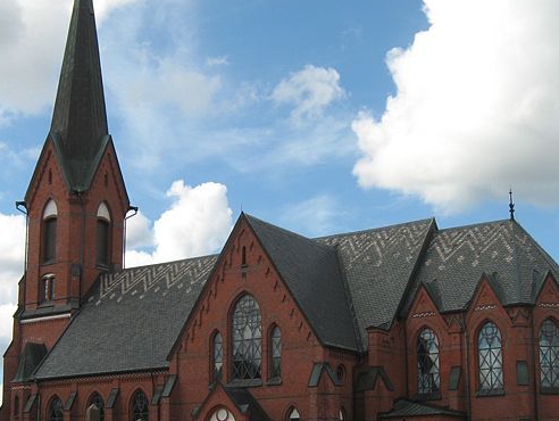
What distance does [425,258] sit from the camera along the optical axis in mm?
55477

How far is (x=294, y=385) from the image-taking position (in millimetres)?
50077

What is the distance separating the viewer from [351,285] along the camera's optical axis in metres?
55.9

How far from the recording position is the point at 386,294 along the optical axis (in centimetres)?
5353

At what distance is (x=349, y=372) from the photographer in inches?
2002

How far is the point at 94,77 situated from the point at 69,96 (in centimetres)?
258

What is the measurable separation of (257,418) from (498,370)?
41.2 ft

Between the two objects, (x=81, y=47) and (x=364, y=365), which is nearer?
(x=364, y=365)

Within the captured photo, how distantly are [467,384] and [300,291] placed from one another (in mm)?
9961

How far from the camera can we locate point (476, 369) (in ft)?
163

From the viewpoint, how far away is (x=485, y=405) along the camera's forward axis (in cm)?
4871

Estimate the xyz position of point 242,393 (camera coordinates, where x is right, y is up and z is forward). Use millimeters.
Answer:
(-1961, -9684, 51423)

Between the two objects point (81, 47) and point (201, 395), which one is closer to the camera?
point (201, 395)

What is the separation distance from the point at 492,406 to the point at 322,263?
44.4 ft

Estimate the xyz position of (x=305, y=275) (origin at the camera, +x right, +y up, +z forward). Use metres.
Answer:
(1.42, -3.63, 53.83)

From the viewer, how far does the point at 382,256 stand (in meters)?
56.5

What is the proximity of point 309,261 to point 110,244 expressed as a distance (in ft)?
63.9

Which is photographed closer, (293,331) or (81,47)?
(293,331)

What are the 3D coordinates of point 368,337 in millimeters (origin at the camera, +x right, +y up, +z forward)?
(4689, -6662, 50890)

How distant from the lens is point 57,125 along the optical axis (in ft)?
231

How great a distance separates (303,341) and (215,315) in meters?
6.36
